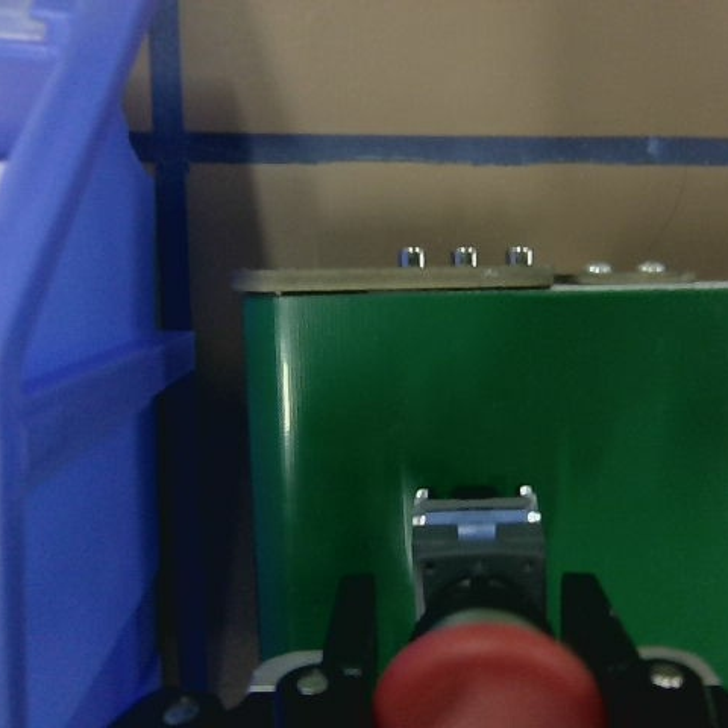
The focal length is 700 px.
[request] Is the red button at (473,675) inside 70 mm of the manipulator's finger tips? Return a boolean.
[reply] true
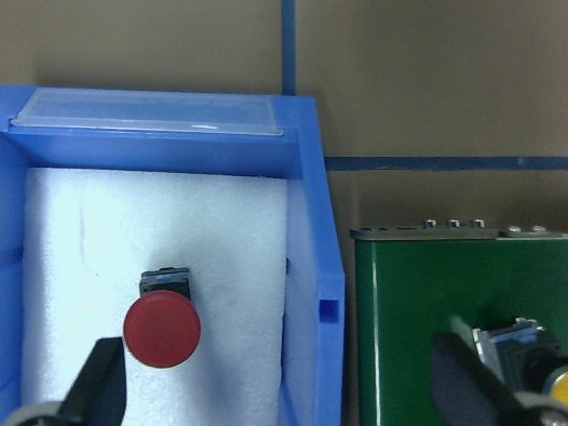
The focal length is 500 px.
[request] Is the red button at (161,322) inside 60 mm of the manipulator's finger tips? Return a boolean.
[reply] false
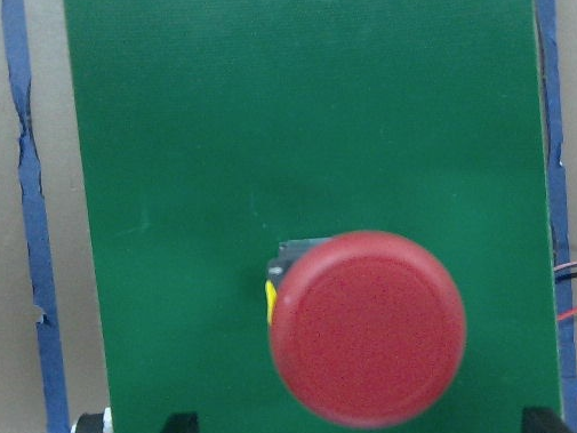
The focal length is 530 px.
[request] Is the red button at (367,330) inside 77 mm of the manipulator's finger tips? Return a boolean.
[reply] true
